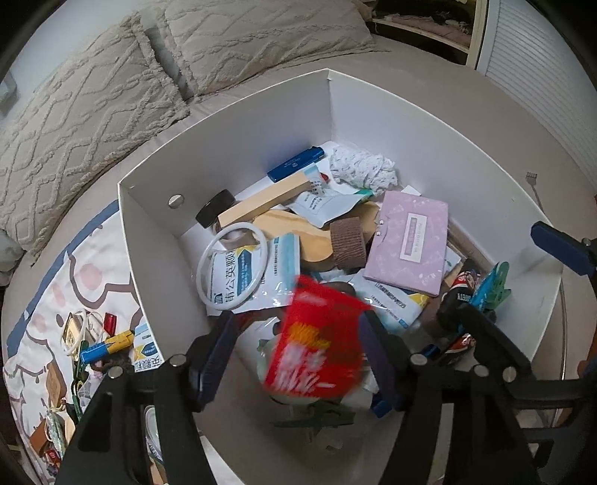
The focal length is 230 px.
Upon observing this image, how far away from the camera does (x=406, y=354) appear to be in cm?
7.8

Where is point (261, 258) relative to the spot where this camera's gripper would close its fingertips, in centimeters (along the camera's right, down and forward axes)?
(-2.7, -3.3, 4.7)

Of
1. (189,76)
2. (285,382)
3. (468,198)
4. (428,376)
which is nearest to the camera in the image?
(428,376)

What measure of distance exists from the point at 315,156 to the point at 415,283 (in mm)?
200

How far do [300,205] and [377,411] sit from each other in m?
0.204

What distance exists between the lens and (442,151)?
161 millimetres

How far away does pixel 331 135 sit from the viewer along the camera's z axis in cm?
28.7

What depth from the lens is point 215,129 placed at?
0.193 m

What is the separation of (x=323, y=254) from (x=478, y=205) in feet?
0.511

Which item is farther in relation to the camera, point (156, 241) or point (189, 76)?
point (189, 76)

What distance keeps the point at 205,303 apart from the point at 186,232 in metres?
0.119

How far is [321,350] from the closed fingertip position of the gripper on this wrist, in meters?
0.025

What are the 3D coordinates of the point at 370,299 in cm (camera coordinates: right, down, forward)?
(6.1, 3.5, 17.9)

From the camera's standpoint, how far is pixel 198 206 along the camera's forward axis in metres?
0.250

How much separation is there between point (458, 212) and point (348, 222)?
0.405 ft

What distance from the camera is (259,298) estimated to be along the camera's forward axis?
0.557 feet

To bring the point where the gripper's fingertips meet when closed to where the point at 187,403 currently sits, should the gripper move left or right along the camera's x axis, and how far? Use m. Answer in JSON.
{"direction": "left", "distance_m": 0.032}

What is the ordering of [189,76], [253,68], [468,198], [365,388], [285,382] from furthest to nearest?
[253,68]
[189,76]
[468,198]
[365,388]
[285,382]

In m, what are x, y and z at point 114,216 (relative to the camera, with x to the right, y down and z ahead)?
(-0.254, -0.055, 0.243)

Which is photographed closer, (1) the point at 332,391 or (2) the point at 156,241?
(1) the point at 332,391

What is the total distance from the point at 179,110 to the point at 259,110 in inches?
16.42

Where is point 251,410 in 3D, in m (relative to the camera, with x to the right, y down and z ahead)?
(-0.031, 0.107, 0.131)

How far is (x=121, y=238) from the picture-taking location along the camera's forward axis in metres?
0.247

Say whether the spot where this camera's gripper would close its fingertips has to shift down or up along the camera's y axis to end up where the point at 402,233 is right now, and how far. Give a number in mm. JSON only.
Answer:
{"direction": "up", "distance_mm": 54}

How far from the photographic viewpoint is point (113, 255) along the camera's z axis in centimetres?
24.2

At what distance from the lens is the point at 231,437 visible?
3.49 inches
